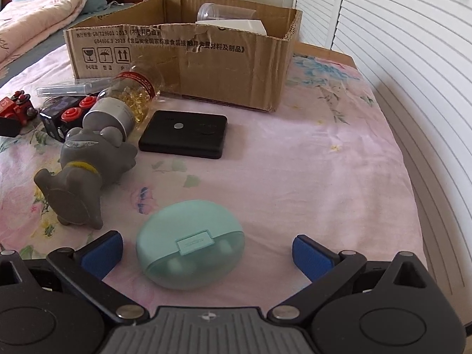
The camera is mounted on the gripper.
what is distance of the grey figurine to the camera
From the lens, the grey figurine is about 144 mm away.

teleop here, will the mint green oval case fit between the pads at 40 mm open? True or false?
False.

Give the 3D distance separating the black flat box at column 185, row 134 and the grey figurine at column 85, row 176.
The direct distance between the black flat box and the grey figurine works out to 93 mm.

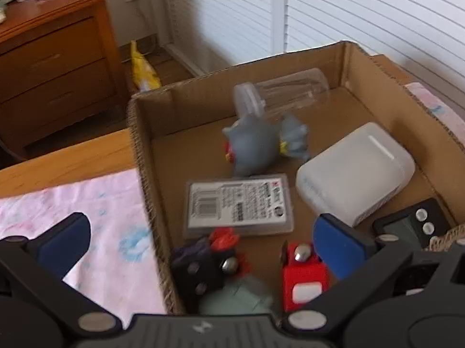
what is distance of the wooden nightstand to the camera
From the lens, the wooden nightstand is about 986 mm away.

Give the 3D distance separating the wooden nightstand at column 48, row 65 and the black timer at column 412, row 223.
The direct distance between the wooden nightstand and the black timer works out to 1007 mm.

